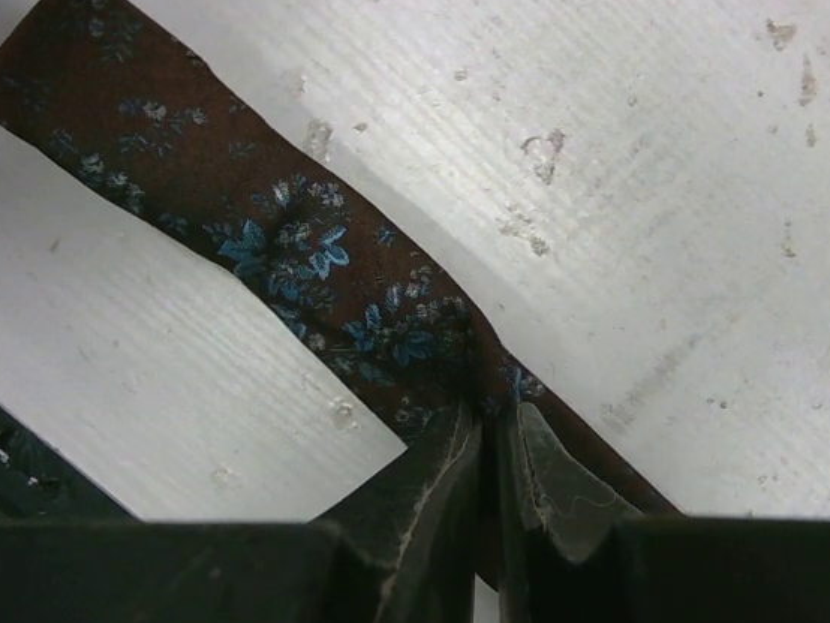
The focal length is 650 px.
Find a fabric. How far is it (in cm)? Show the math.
Pixel: (92, 84)
Edge pixels: (291, 332), (384, 217)
Span in the image = √((384 - 291)² + (332 - 217)²) = 148 px
Physical span ≈ 3.8 cm
Distance from the camera = focal length · physical span / span in the image = 650 · 3.8 / 148 = 16.7 cm
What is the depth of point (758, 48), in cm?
17.6
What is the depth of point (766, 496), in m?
0.185
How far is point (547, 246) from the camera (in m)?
0.176
